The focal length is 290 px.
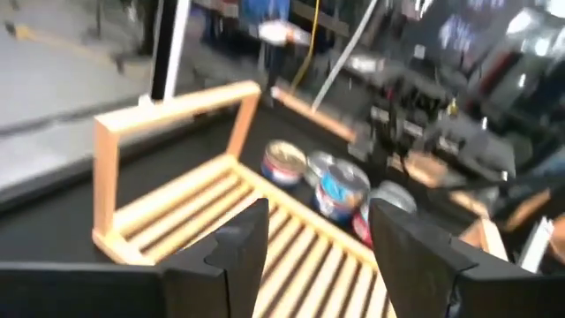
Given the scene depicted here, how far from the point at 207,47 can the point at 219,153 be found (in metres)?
2.62

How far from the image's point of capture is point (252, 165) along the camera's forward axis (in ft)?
1.84

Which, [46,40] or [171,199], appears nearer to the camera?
[171,199]

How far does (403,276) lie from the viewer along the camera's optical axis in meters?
0.07

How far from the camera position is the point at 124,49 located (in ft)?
9.02

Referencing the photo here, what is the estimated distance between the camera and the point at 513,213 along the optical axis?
76.2 centimetres

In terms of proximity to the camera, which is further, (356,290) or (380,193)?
(380,193)

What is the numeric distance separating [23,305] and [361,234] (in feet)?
1.67

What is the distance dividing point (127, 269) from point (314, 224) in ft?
1.48

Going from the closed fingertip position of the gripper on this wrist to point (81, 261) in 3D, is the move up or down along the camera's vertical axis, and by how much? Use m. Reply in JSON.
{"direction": "down", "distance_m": 0.089}

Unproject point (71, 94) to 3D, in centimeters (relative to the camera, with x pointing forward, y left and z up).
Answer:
(192.7, 145.2, 45.5)

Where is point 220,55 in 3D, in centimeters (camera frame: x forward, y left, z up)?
(281.6, 64.1, 105.2)

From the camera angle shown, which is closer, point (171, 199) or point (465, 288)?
point (465, 288)

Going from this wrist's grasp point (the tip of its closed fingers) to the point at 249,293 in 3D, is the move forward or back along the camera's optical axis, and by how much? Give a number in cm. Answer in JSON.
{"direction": "back", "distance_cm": 2.8}

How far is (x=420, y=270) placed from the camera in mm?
65

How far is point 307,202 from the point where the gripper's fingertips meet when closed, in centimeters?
42.9

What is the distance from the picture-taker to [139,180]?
42.4 cm

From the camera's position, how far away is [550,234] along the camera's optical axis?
497 mm

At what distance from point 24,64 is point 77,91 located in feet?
1.41

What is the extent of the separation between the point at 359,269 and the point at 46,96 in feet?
7.34

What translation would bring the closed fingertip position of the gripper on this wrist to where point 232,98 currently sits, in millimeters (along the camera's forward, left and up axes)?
(265, 79, 102)

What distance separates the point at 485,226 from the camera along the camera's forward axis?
35.6cm

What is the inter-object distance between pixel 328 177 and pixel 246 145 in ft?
0.64

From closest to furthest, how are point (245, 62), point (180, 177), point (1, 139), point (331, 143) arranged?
point (180, 177), point (331, 143), point (1, 139), point (245, 62)

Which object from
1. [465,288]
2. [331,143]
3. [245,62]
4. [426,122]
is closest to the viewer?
[465,288]

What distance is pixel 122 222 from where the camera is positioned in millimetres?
343

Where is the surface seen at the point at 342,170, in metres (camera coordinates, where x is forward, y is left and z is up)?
(0.536, -0.108, -0.017)
